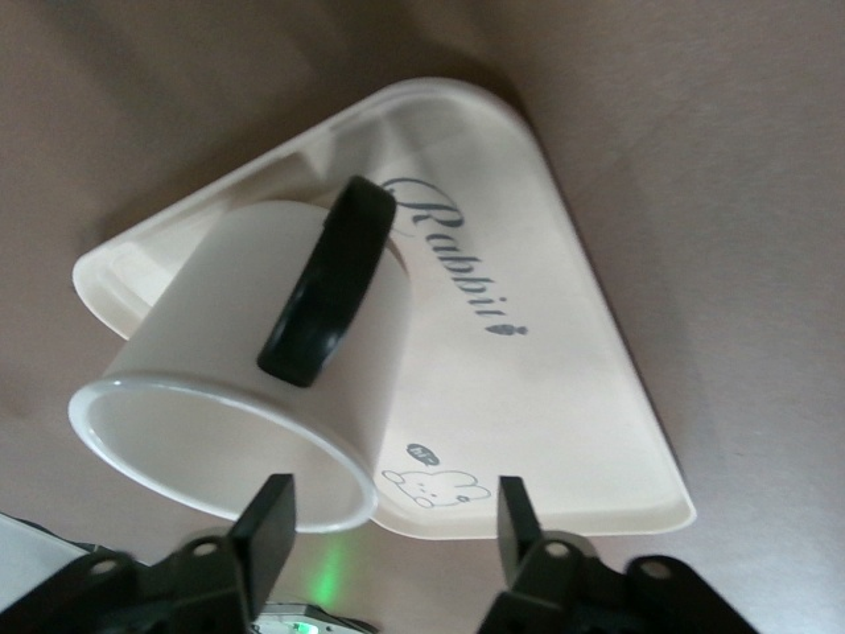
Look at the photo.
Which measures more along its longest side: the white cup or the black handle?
white cup
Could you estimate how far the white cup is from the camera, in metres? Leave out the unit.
0.196
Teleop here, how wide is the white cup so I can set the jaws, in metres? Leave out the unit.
0.081
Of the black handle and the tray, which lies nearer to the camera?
black handle
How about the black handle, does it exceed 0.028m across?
no
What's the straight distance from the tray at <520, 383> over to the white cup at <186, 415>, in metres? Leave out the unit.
0.146
